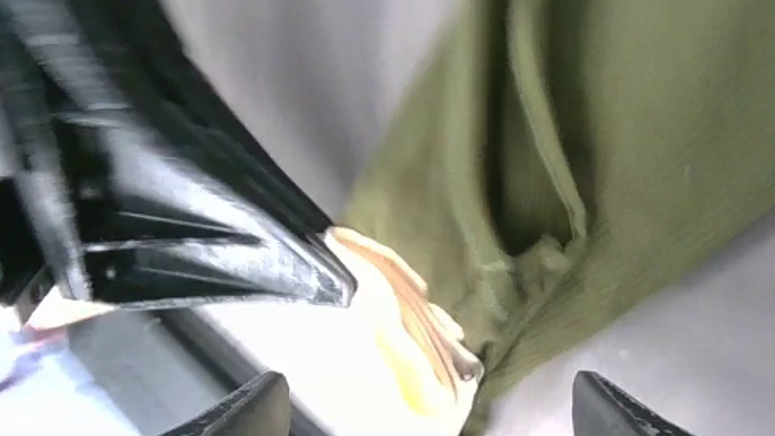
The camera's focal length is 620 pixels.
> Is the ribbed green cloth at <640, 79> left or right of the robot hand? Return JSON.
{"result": "right"}
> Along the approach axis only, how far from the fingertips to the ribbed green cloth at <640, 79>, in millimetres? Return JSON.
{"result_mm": 54}
